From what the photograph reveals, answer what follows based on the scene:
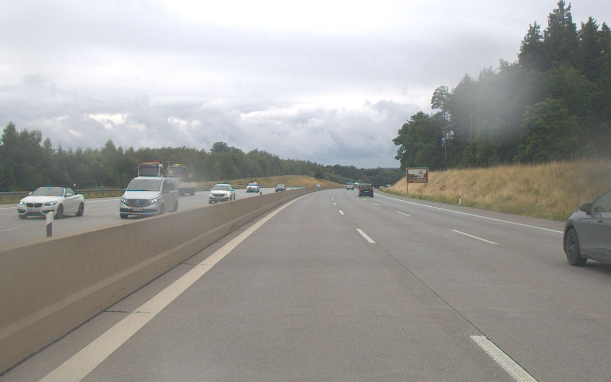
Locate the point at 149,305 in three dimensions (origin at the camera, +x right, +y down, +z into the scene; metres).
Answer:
(-1.95, 1.37, 8.82)

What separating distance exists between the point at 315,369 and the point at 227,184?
176 feet

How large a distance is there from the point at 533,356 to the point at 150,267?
20.6 ft

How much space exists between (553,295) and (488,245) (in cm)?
855

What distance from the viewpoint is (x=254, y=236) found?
2037cm

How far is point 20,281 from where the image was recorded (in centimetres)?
620

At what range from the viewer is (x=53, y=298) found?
6.86 meters

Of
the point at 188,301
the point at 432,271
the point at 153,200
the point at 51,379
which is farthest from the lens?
the point at 153,200

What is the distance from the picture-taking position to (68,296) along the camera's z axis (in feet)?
23.9

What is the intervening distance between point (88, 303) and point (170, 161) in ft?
220

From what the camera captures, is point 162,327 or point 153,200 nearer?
point 162,327

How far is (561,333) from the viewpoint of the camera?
7372 mm

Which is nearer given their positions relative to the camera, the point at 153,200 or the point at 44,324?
the point at 44,324

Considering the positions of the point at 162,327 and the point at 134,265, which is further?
the point at 134,265

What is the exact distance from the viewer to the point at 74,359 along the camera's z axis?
19.9 feet

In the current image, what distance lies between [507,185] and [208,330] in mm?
60484

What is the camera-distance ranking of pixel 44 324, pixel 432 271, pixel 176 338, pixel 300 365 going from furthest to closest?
pixel 432 271 > pixel 176 338 > pixel 44 324 > pixel 300 365

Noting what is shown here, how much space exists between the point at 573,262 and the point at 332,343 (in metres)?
9.30

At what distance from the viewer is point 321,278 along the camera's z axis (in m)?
11.4

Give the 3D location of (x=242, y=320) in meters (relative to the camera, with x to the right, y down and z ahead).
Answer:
(-0.71, 1.39, 7.89)

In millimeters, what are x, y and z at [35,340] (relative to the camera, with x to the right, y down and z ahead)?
(-2385, 1255, 6231)

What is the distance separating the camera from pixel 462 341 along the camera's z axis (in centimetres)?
700

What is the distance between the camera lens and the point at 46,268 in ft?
22.4
